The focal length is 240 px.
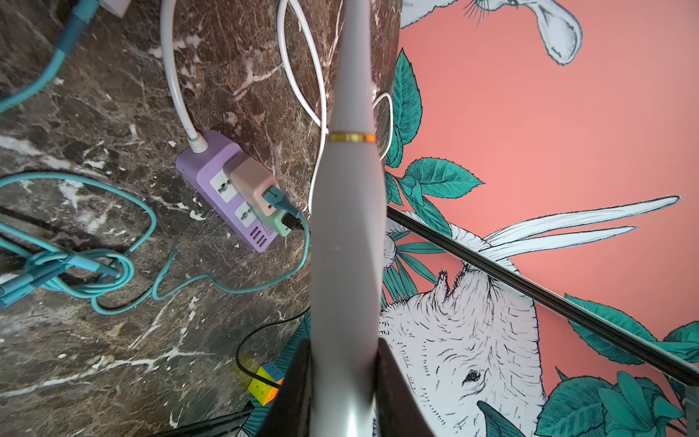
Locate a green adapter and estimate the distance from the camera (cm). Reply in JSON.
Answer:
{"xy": [276, 223], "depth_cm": 25.6}

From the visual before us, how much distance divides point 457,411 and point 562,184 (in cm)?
59.4

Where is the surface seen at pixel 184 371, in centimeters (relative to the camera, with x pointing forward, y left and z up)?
(35.8, 23.2, -21.8)

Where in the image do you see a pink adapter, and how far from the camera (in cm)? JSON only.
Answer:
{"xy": [251, 180], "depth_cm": 21.2}

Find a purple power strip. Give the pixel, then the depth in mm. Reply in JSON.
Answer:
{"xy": [223, 181], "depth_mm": 232}

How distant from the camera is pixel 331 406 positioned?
80mm

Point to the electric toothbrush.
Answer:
[346, 227]

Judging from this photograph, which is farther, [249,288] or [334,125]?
[249,288]

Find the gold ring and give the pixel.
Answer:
(352, 137)

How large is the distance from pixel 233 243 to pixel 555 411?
0.889 m

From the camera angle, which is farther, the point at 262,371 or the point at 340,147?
the point at 262,371

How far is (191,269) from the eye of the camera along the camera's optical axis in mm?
286

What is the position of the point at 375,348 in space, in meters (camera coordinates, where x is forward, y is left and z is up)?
(0.083, -0.011, -0.043)

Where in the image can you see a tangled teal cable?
[113, 265]

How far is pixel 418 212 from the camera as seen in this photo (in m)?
0.895

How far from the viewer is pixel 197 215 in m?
0.261

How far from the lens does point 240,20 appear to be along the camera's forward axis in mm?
211

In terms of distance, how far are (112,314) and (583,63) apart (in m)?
0.678

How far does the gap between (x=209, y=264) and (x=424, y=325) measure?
26.99 inches

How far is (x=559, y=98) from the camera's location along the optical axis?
42.8 centimetres

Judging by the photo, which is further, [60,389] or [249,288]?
[249,288]

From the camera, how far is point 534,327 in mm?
746

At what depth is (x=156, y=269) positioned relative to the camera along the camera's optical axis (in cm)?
24.7
